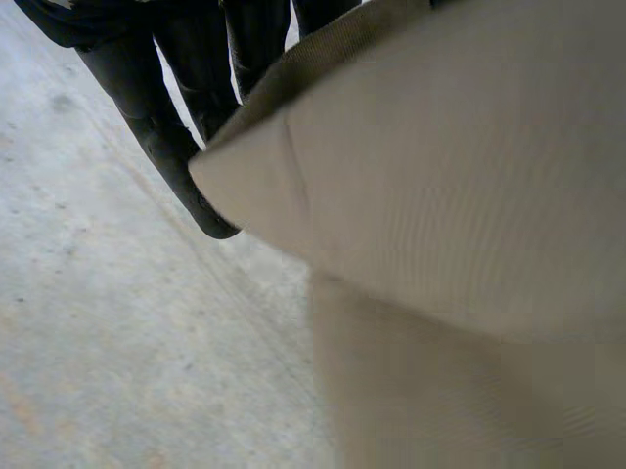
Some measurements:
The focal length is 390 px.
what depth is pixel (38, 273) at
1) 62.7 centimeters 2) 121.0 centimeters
1)
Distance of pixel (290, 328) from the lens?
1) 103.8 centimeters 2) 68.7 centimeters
2)
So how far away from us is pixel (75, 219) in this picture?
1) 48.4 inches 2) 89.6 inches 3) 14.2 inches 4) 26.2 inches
4)
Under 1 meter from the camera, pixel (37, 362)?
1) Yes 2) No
1)
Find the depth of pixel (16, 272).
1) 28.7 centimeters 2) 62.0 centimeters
2)
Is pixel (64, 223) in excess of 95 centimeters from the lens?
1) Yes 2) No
2)
